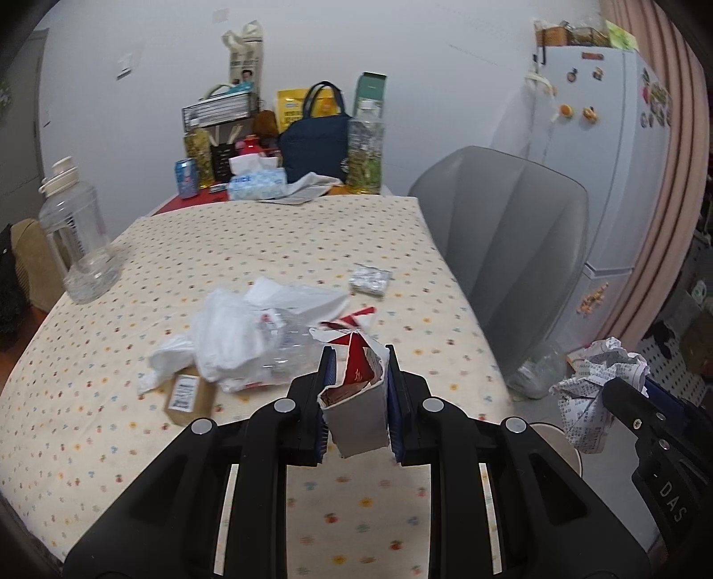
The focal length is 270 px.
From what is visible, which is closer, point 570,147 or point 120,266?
point 120,266

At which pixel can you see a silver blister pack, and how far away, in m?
[370, 281], 0.315 m

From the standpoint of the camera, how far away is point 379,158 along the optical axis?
60.5cm

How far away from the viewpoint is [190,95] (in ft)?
2.339

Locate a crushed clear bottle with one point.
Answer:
[296,347]

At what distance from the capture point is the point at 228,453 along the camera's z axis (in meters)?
0.061

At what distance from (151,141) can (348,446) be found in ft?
4.189

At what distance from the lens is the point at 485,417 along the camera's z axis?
0.195 metres

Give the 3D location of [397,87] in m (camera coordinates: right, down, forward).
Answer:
(0.156, -0.743, 0.830)

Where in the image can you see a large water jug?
[78,241]

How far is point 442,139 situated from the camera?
963 mm

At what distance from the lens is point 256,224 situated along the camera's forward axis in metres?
0.488

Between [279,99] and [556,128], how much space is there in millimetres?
1055

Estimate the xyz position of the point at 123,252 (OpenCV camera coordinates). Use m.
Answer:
(-0.472, -0.066, 0.405)

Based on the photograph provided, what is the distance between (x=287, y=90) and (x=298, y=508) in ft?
3.111

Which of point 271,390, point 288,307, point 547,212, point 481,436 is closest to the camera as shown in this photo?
point 481,436

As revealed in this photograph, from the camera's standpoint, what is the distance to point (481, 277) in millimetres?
637

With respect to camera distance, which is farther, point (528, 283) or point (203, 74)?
point (203, 74)

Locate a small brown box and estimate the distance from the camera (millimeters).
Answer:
(185, 394), 171 millimeters

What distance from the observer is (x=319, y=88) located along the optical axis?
2.134 ft

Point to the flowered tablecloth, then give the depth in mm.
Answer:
[268, 250], 409 mm

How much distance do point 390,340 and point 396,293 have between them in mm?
78
